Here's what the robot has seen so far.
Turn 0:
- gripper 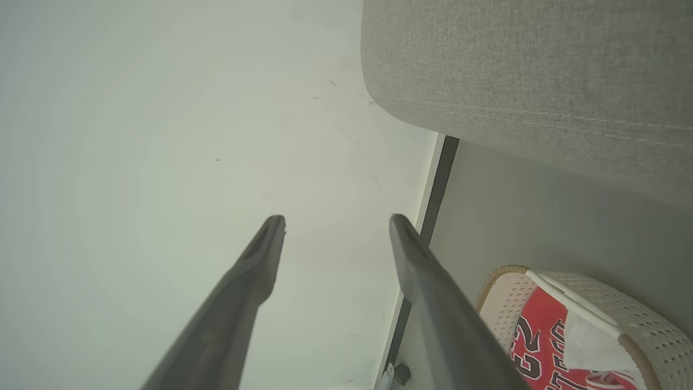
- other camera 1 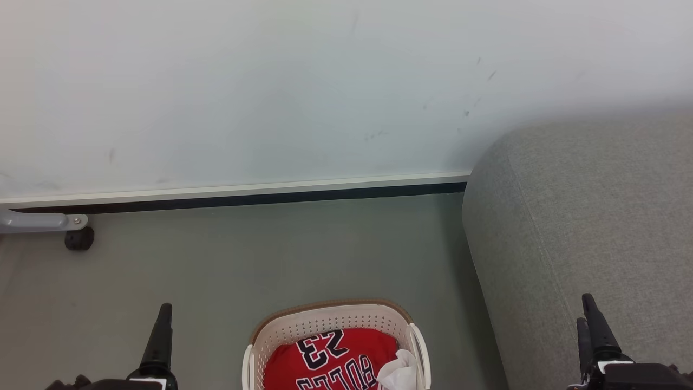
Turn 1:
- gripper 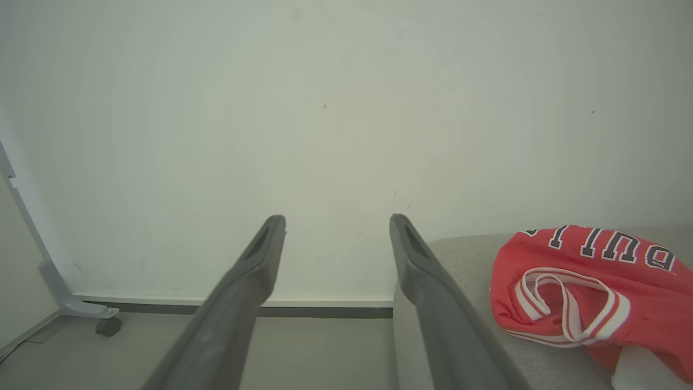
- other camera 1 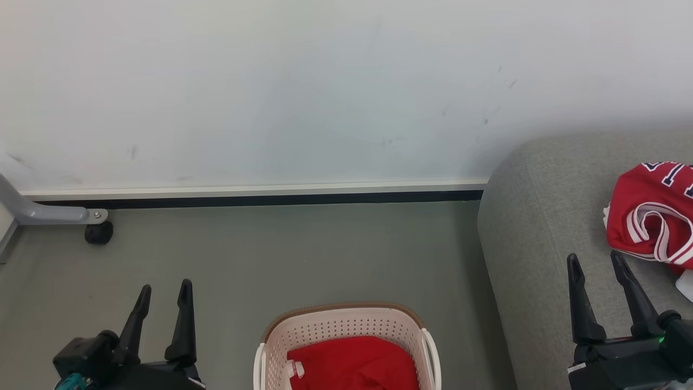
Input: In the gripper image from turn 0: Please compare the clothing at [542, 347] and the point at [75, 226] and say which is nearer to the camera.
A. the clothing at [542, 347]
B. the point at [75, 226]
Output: A
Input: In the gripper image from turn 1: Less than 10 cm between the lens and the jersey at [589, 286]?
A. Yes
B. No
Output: B
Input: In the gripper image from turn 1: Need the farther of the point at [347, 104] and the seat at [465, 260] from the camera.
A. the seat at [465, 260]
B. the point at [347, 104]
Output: B
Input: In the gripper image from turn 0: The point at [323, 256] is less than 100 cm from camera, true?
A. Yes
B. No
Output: A
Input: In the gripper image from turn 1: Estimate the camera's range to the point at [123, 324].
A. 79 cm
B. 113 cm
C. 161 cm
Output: A
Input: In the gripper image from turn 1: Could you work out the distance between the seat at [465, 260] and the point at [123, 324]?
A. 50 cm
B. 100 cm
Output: B
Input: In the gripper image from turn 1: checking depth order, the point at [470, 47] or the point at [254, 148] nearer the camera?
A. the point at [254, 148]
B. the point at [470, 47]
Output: B
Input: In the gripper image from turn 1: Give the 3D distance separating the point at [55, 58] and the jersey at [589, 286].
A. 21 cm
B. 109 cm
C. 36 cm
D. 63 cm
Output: B
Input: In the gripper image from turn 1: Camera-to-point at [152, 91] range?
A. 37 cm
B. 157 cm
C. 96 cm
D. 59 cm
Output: D
